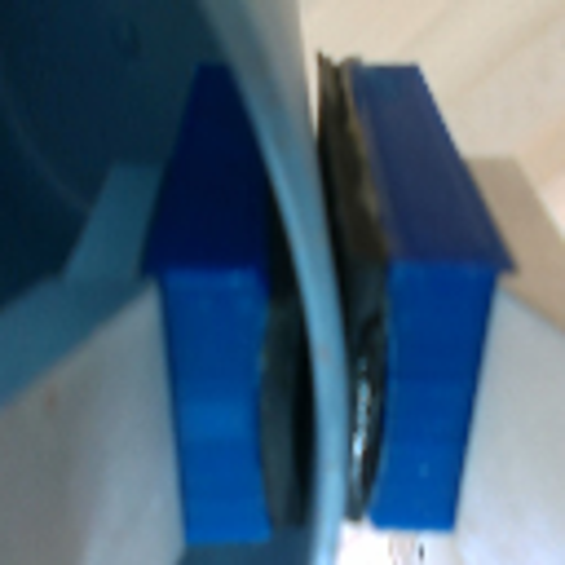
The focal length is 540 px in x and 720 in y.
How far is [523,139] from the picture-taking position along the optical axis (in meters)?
0.25

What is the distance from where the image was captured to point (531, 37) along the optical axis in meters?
0.23

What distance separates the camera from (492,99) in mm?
239

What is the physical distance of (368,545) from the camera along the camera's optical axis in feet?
1.50

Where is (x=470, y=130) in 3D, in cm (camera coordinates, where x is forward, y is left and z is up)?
(24.6, -8.4, 5.1)

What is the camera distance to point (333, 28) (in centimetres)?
21.0

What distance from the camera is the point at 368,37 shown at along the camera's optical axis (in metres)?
0.21

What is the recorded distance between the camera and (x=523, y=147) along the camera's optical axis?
10.14 inches

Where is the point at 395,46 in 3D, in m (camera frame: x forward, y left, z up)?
(0.218, -0.044, 0.070)

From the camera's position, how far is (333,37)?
0.696ft

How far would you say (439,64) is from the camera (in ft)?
0.74
